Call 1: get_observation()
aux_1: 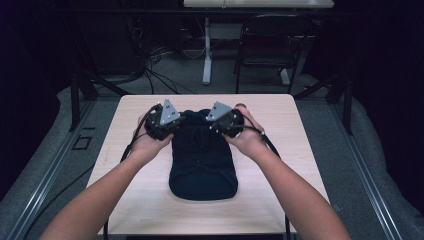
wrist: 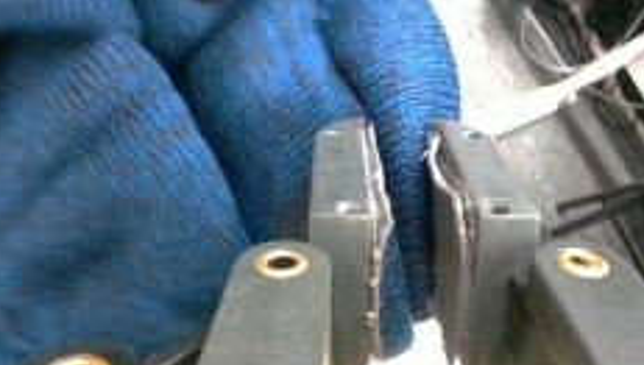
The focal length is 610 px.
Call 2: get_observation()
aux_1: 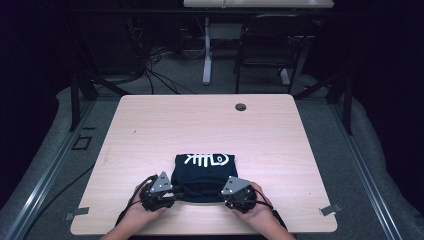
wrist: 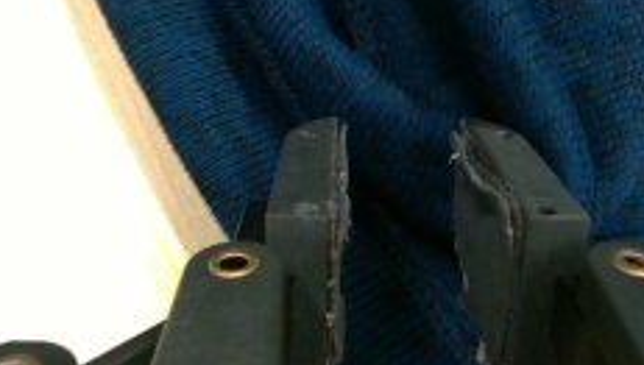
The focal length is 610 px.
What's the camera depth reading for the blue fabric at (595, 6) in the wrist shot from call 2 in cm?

10.7cm.

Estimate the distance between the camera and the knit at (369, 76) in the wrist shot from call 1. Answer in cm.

10.6cm.

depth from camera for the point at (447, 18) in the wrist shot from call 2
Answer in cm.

11.9cm.

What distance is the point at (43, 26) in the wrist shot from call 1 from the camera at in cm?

9.6cm.

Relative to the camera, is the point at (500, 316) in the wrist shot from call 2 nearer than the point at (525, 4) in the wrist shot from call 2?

Yes.

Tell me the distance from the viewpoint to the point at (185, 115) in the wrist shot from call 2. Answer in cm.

10.6cm.

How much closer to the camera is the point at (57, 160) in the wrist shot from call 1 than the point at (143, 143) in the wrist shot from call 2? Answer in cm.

3.1cm.

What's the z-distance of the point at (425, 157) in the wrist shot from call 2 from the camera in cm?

9.8cm.

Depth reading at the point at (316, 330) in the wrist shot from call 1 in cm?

6.3cm.

